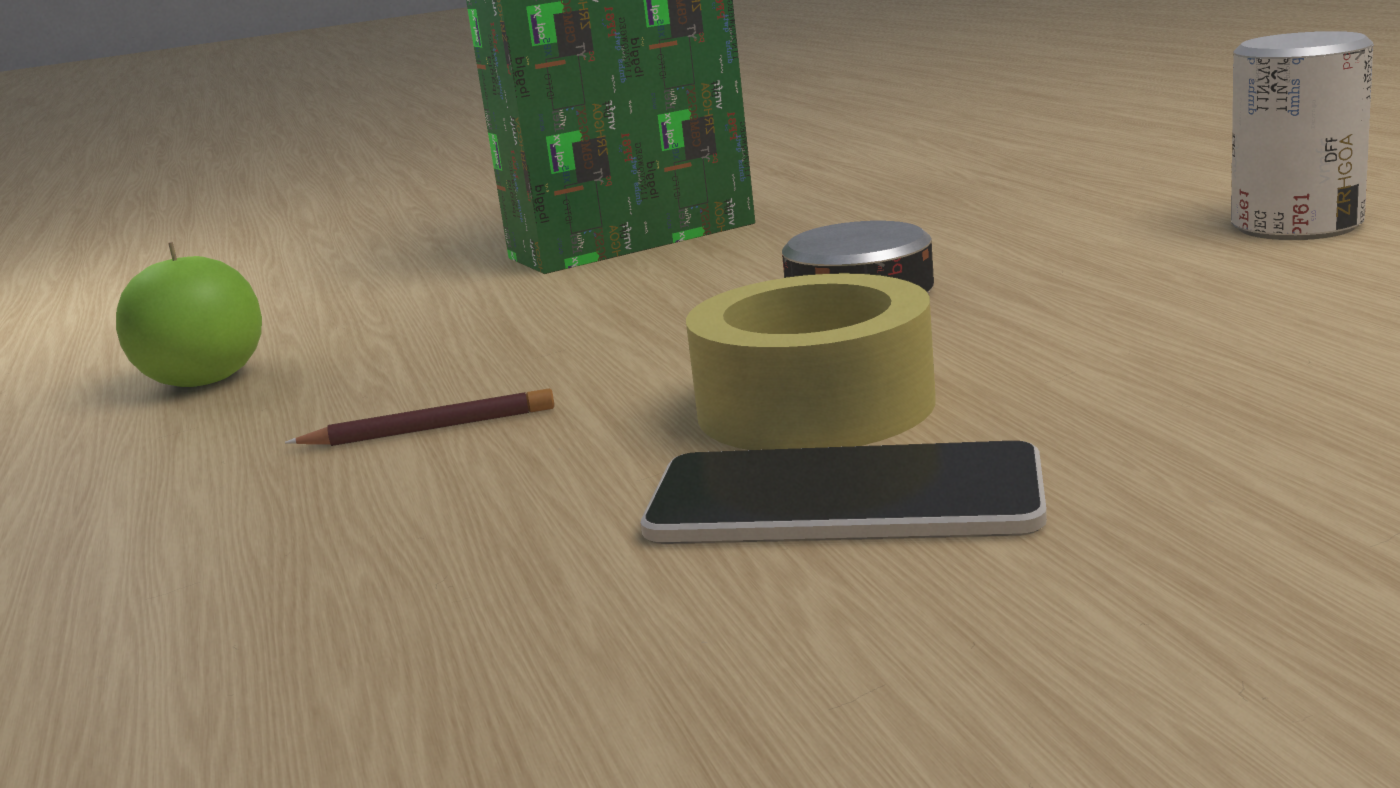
Query: how much further is the can at (x=1300, y=134) than the phone at (x=849, y=493) from the cam
Result: approx. 25.7 cm
Query: The pen at (x=429, y=418) or point (x=1290, y=232), which one's closer?
Result: the pen at (x=429, y=418)
Query: Distance of point (x=409, y=618) from the lens?
Result: approx. 49.3 cm
Query: how far away is the can at (x=1300, y=134) from the pen at (x=429, y=418)
Result: approx. 50.9 cm
